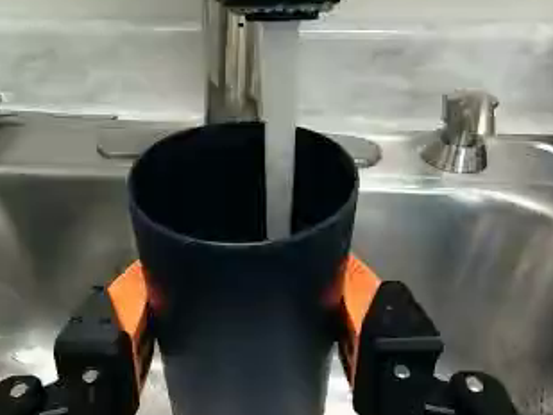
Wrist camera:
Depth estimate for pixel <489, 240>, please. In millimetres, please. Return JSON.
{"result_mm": 363}

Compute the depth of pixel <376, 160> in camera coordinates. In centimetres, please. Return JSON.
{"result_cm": 38.2}

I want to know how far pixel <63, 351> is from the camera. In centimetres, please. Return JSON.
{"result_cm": 11.6}

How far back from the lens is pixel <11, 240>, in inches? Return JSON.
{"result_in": 15.3}

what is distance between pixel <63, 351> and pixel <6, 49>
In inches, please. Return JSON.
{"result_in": 17.3}

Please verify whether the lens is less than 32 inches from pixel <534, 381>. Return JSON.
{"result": true}

